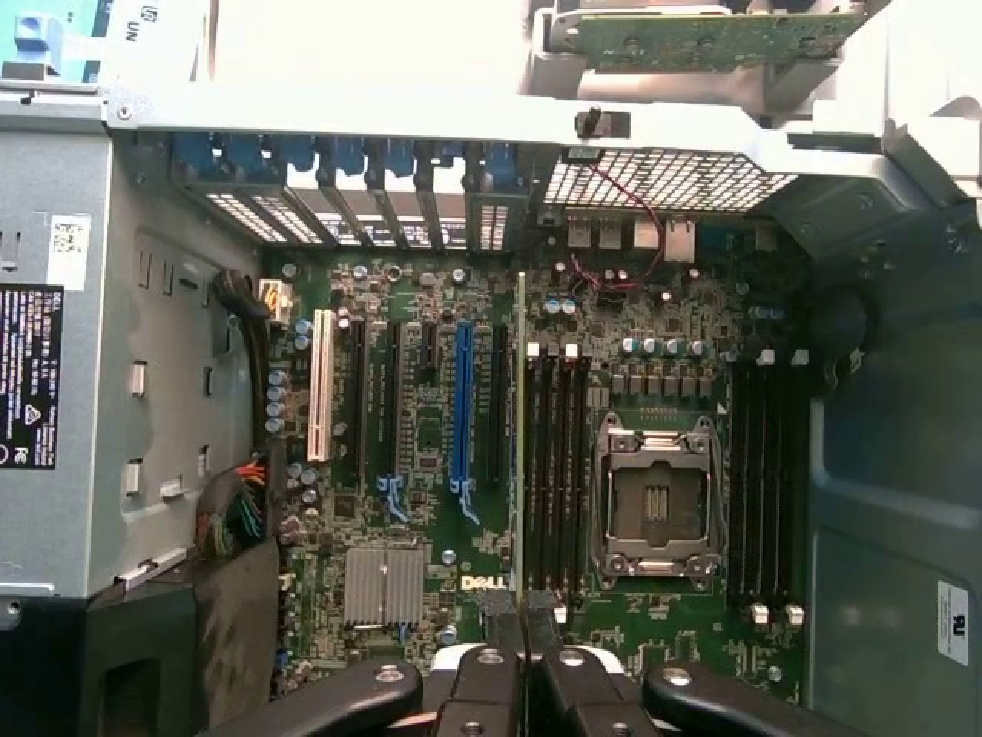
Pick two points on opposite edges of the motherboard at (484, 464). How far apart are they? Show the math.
Physical size ≈ 30.4 cm
Endpoints: (287, 468), (802, 460)
Size in the image = √((802 - 287)² + (468 - 460)²) = 515 px
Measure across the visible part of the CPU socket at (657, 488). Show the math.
Physical size ≈ 8.4 cm
Endpoints: (657, 432), (657, 576)
Size in the image = 576 - 432 = 144 px
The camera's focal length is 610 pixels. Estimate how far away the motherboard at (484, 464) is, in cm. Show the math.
Distance from the camera = focal length · physical size / size in the image = 610 · 30.4 / 515 = 36.0 cm
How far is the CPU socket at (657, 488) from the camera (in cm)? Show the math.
Distance from the camera = focal length · physical size / size in the image = 610 · 8.4 / 144 = 35.6 cm
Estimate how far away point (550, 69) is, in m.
0.351
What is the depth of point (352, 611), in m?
0.342
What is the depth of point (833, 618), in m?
0.330
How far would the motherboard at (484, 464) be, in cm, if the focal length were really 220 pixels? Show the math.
Distance from the camera = focal length · physical size / size in the image = 220 · 30.4 / 515 = 13.0 cm
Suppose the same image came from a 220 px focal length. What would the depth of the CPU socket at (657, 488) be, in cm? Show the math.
Distance from the camera = focal length · physical size / size in the image = 220 · 8.4 / 144 = 12.8 cm
